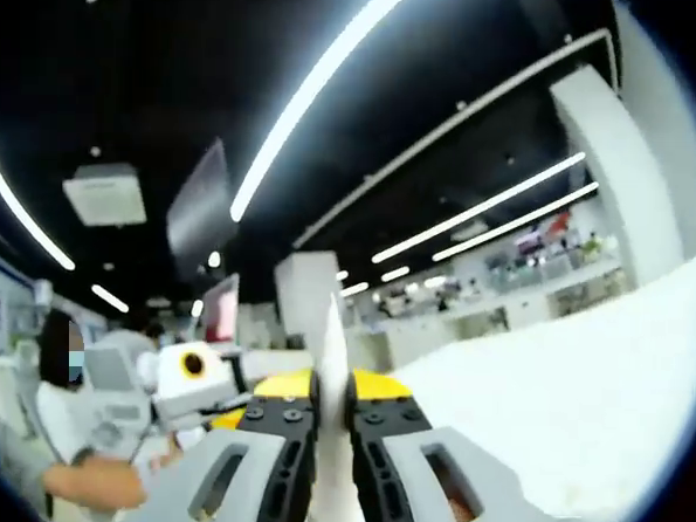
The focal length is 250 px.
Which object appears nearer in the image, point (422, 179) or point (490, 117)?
point (490, 117)

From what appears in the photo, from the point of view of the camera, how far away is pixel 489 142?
2.701 m

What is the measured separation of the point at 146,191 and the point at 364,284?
5.174 m

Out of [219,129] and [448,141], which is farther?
[448,141]

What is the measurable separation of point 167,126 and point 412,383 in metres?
2.689

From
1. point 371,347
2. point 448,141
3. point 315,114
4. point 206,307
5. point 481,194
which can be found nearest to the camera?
point 206,307

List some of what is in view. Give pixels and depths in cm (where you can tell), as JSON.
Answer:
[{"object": "table", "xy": [572, 416]}, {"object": "tube", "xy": [332, 334], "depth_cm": 10.4}, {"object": "person", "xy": [64, 440]}]

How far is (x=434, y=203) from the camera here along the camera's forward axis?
167.96 inches

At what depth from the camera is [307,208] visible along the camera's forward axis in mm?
3947

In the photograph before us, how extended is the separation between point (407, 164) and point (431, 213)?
176.6 cm

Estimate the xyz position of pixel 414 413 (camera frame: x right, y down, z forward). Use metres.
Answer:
(0.022, 0.049, 0.067)

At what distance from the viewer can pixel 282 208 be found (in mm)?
3798

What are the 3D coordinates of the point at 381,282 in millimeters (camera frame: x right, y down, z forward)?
(847, 538, 6162)

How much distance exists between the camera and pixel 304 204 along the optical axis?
3.820 metres

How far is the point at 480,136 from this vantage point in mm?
2587

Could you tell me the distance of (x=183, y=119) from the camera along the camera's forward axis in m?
1.671

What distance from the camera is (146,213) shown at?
90.56 inches

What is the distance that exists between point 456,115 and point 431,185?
1623 millimetres
